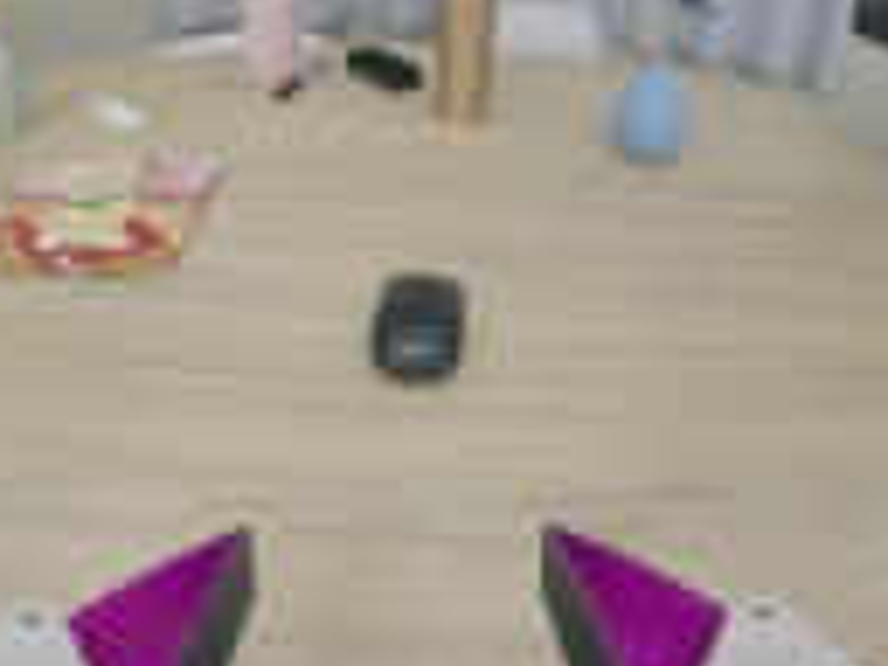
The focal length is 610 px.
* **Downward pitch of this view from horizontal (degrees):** 43 degrees
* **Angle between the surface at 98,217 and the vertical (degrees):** 90 degrees
